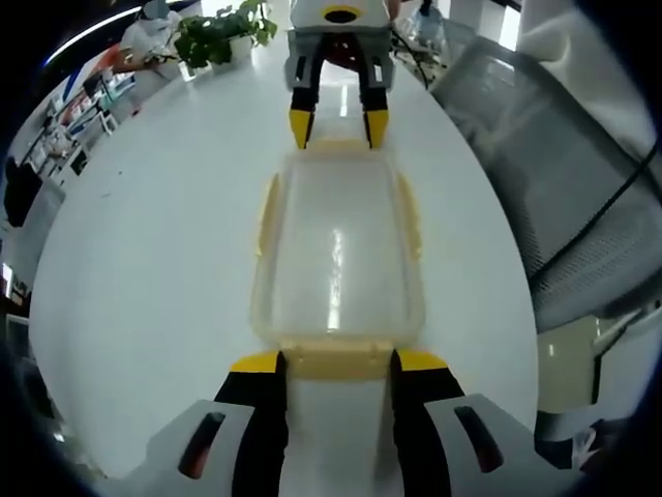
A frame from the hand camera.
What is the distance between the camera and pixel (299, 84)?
158 mm
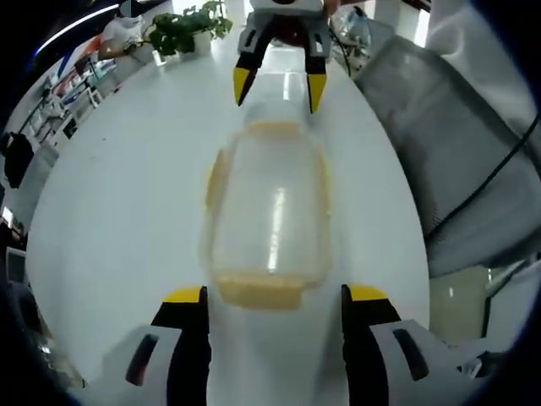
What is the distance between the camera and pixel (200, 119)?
242 mm
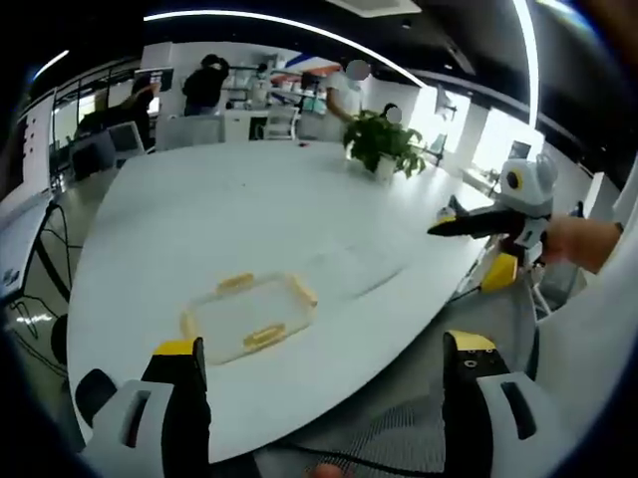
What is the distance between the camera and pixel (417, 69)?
3736 mm
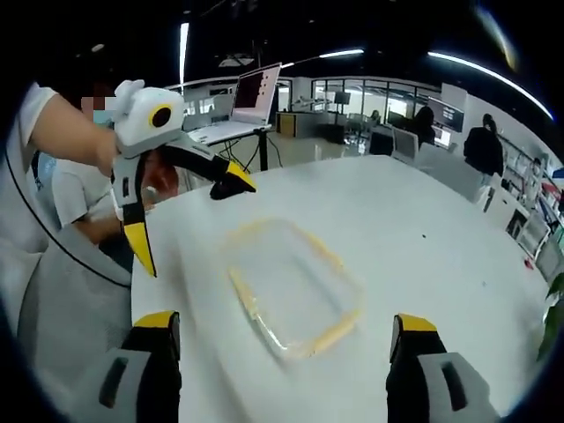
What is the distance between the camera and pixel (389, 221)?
390 mm
